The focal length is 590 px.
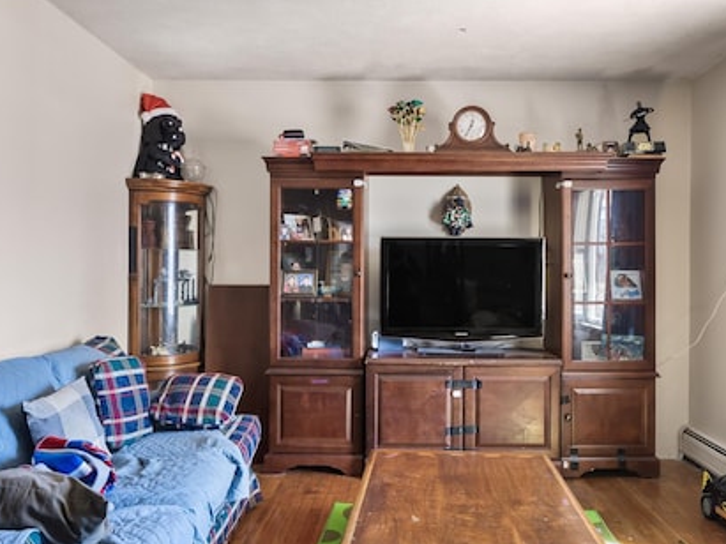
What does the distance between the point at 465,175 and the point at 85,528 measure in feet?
9.42

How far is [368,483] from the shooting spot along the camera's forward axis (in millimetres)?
2162

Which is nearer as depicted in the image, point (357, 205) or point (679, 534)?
point (679, 534)

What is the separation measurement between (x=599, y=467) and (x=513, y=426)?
1.88 ft

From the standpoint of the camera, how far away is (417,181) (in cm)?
387

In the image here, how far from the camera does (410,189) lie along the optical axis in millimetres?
3877

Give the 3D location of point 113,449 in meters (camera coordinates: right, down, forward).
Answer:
(-1.04, 0.75, 2.53)

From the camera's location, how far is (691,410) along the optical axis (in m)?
3.71

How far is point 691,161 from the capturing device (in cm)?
372

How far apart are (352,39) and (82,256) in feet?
6.07

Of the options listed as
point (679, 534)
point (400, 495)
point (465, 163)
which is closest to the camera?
point (400, 495)

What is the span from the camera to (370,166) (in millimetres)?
3495

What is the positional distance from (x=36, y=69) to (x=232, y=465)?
6.57 feet

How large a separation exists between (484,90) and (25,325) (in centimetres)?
296

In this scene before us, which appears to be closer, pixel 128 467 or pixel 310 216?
pixel 128 467

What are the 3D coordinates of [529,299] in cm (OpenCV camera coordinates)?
(103, 17, 357)

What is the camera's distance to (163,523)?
183 centimetres

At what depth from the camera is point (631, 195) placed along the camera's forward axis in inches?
137

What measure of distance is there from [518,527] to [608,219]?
7.43ft

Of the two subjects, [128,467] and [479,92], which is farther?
[479,92]

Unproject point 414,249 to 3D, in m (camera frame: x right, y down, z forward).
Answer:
(0.32, -0.14, 3.63)

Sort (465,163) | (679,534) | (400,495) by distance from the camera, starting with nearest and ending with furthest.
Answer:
(400,495) → (679,534) → (465,163)

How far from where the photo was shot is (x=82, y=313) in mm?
3184
